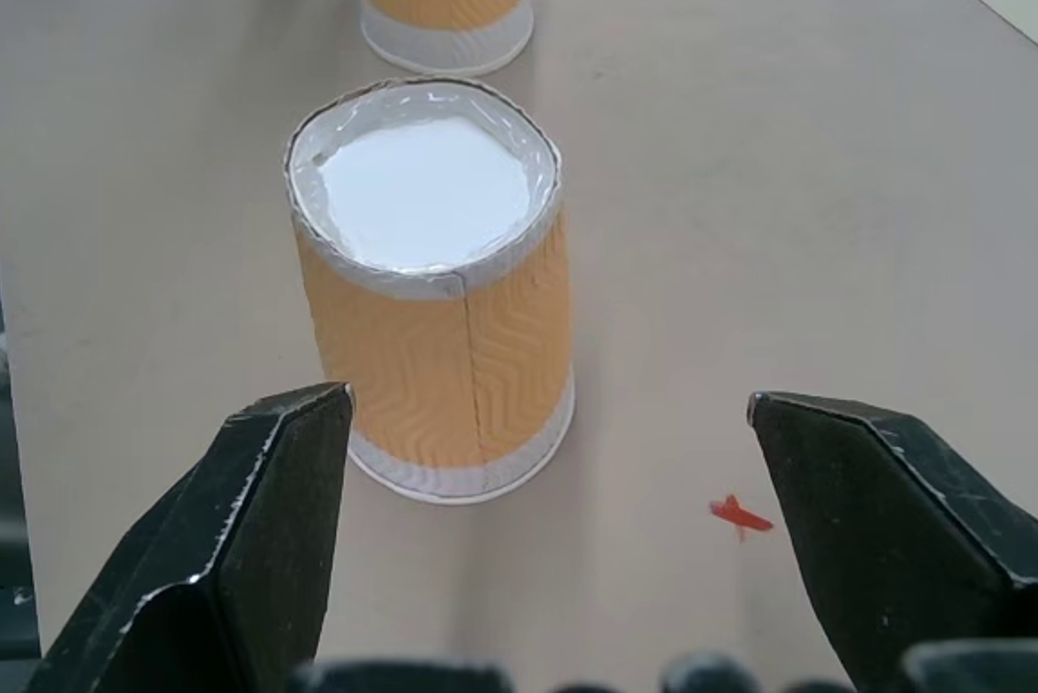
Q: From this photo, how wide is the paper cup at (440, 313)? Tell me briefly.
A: Somewhere near 0.056 meters.
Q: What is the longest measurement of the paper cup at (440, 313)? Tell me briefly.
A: It measures roughly 0.103 meters.
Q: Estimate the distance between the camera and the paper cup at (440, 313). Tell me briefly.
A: It's about 0.141 meters away.
